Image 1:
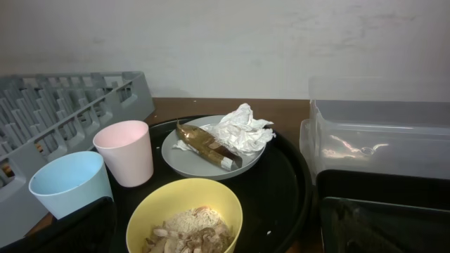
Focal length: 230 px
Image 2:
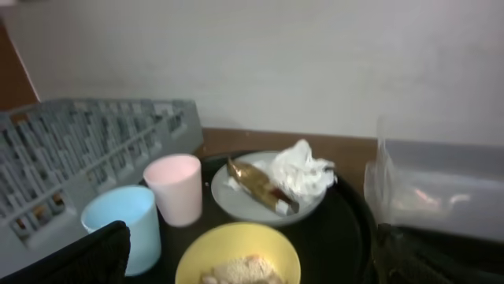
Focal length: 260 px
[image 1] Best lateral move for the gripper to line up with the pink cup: left.
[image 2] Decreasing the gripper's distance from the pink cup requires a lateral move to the left.
